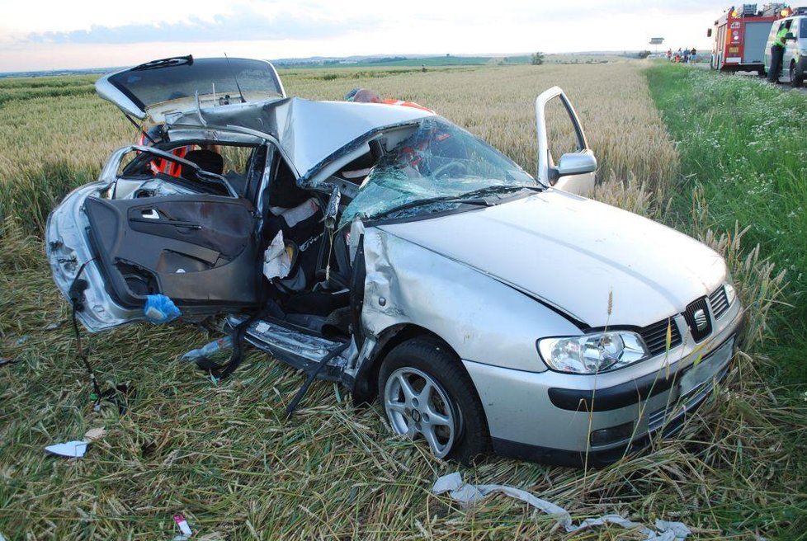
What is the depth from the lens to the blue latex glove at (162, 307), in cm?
302.9
